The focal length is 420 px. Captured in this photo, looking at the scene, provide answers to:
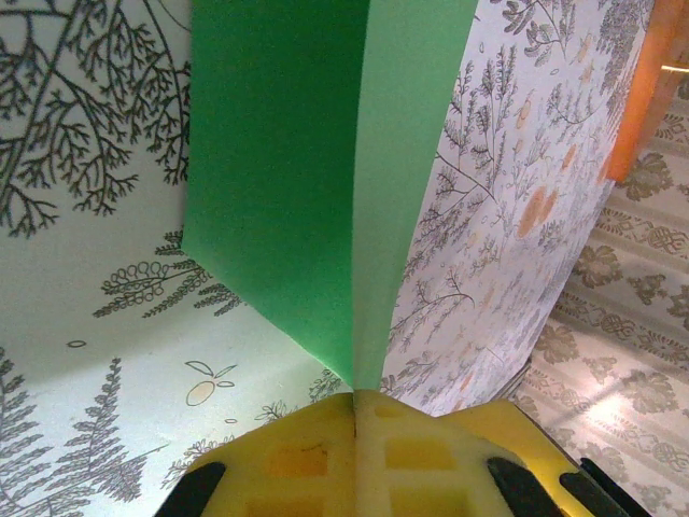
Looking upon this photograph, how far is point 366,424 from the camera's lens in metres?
0.073

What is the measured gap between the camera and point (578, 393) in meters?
0.666

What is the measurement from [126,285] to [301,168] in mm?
44

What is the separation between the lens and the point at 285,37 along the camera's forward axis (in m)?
0.066

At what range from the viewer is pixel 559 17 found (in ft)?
0.614

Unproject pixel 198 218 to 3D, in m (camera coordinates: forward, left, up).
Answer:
(0.085, 0.030, 0.008)

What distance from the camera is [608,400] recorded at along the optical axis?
25.21 inches

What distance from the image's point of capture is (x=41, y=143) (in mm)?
63

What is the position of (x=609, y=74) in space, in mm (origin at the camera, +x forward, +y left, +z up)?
(296, -187, 131)

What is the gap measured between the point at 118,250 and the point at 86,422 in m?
0.041

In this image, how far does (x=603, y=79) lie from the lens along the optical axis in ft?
0.949

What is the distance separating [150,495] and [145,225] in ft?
0.270

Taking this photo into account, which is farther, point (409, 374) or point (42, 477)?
point (409, 374)

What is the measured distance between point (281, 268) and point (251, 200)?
0.014 metres

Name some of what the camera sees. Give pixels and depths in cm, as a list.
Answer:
- sheet [290,161]: 7.2 cm

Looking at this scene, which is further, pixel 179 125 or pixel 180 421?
pixel 180 421

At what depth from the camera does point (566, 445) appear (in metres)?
0.684
